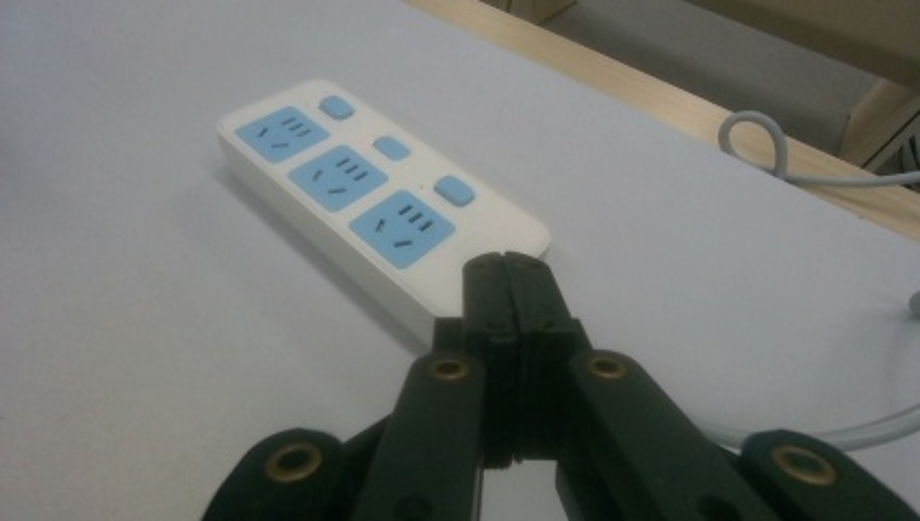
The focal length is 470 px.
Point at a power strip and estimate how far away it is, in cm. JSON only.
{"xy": [387, 207], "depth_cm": 20.8}
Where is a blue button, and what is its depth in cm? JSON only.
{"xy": [452, 189], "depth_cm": 21.7}
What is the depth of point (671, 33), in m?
2.06
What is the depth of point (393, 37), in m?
0.36
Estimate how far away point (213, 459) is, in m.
0.17
